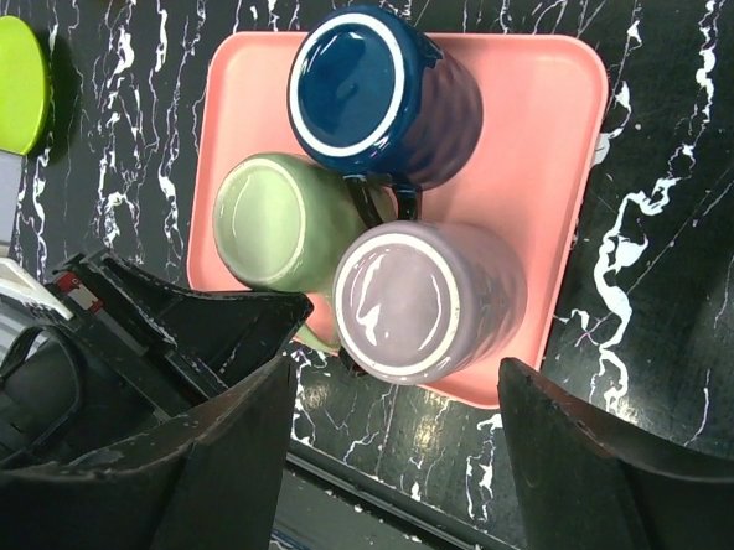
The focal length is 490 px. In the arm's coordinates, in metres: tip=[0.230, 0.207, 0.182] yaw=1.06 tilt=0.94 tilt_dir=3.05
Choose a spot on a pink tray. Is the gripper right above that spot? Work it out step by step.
Pink tray: pixel (518, 188)
Spot straight below the gripper: (532, 323)
Gap right in the picture ≈ -0.007 m
Gap up in the picture ≈ 0.081 m
Picture right, in the arm's axes = (cos(yaw), sin(yaw)) = (cos(1.06), sin(1.06)) = (0.489, 0.872)
Picture up, in the arm's axes = (-sin(yaw), cos(yaw)) = (-0.872, 0.489)
Move = gap right × picture right + gap up × picture up = -0.007 × (0.489, 0.872) + 0.081 × (-0.872, 0.489) = (-0.074, 0.034) m
New position = tip + move = (0.230, 0.207) + (-0.074, 0.034) = (0.156, 0.241) m
Length of the move = √((-0.074)² + 0.034²) = 0.081 m
Lined up (within 0.02 m)? 0.081 ≥ 0.02, so no
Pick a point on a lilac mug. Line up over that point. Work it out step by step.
Lilac mug: pixel (428, 300)
Spot straight below the gripper: (532, 323)
Gap right in the picture ≈ -0.028 m
Gap up in the picture ≈ 0.017 m
Picture right, in the arm's axes = (cos(yaw), sin(yaw)) = (cos(1.06), sin(1.06)) = (0.489, 0.872)
Picture up, in the arm's axes = (-sin(yaw), cos(yaw)) = (-0.872, 0.489)
Move = gap right × picture right + gap up × picture up = -0.028 × (0.489, 0.872) + 0.017 × (-0.872, 0.489) = (-0.029, -0.016) m
New position = tip + move = (0.230, 0.207) + (-0.029, -0.016) = (0.201, 0.191) m
Length of the move = √((-0.029)² + (-0.016)²) = 0.033 m
Lined up before moving (within 0.02 m)? 0.033 ≥ 0.02, so no
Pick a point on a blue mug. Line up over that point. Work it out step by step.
Blue mug: pixel (384, 108)
Spot straight below the gripper: (532, 323)
Gap right in the picture ≈ -0.049 m
Gap up in the picture ≈ 0.110 m
Picture right, in the arm's axes = (cos(yaw), sin(yaw)) = (cos(1.06), sin(1.06)) = (0.489, 0.872)
Picture up, in the arm's axes = (-sin(yaw), cos(yaw)) = (-0.872, 0.489)
Move = gap right × picture right + gap up × picture up = -0.049 × (0.489, 0.872) + 0.110 × (-0.872, 0.489) = (-0.120, 0.011) m
New position = tip + move = (0.230, 0.207) + (-0.120, 0.011) = (0.110, 0.218) m
Length of the move = √((-0.120)² + 0.011²) = 0.121 m
Lined up before moving (within 0.02 m)? 0.121 ≥ 0.02, so no
